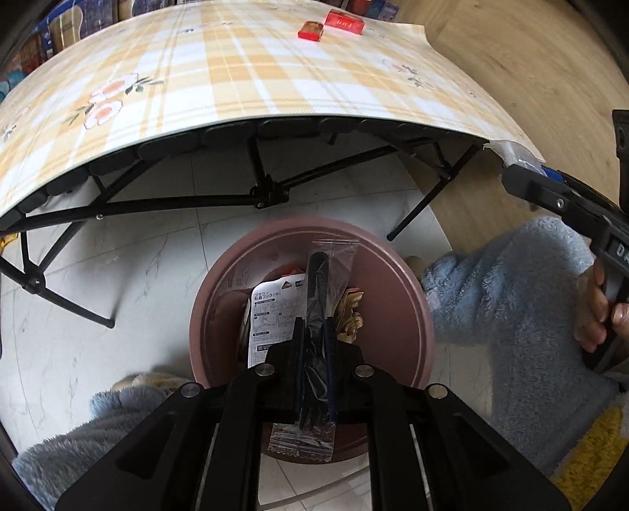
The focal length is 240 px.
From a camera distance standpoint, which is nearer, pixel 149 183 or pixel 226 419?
pixel 226 419

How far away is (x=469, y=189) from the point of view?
657mm

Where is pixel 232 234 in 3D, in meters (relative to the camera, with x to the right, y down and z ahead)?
(-0.207, -0.070, 0.604)

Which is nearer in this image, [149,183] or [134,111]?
[134,111]

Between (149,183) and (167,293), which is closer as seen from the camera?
(167,293)

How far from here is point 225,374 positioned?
244 millimetres

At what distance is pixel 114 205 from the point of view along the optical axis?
6.85 inches

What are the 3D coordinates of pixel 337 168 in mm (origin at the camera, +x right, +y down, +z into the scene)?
(34, -127, 314)

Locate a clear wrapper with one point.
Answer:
[319,291]

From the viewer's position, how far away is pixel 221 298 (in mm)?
240

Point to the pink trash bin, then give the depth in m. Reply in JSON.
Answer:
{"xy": [396, 275], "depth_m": 0.280}

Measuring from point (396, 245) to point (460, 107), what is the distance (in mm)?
551

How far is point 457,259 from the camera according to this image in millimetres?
357

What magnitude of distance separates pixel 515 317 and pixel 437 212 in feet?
2.303

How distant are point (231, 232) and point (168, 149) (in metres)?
0.538

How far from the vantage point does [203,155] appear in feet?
2.201

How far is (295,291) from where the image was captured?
1.078 feet

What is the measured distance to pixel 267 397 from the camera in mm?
70

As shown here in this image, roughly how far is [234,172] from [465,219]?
0.777 m
